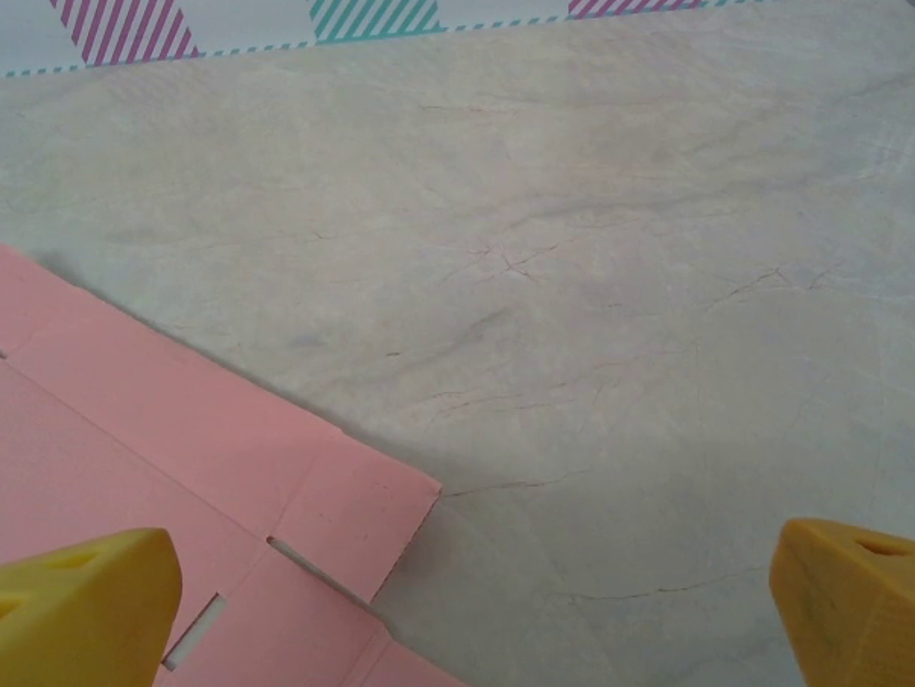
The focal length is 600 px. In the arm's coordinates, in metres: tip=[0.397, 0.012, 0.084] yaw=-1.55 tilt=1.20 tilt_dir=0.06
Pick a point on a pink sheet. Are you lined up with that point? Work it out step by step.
Pink sheet: pixel (117, 430)
Going straight down, the gripper lands at: (498, 671)
Error right in the image: about -0.127 m
Error up in the image: about 0.076 m
Image right, in the arm's axes = (cos(yaw), sin(yaw)) = (cos(-1.55), sin(-1.55)) = (0.021, -1.000)
Image up, in the arm's axes = (-sin(yaw), cos(yaw)) = (1.000, 0.021)
Move = error right * image right + error up * image up = -0.127 * (0.021, -1.000) + 0.076 * (1.000, 0.021) = (0.073, 0.129) m
New position = tip + move = (0.397, 0.012) + (0.073, 0.129) = (0.470, 0.141) m
Distance to move = sqrt(0.073^2 + 0.129^2) = 0.148 m
Lined up (within 0.02 m)? 0.148 >= 0.02, so no
